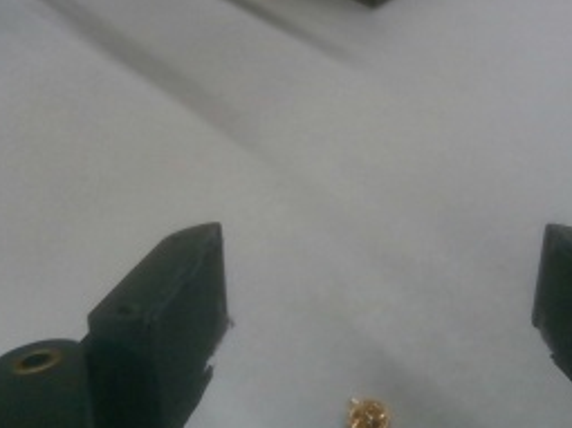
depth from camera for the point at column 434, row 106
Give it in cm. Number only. 21.2
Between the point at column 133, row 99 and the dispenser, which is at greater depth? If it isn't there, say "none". none
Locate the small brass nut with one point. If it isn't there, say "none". column 368, row 422
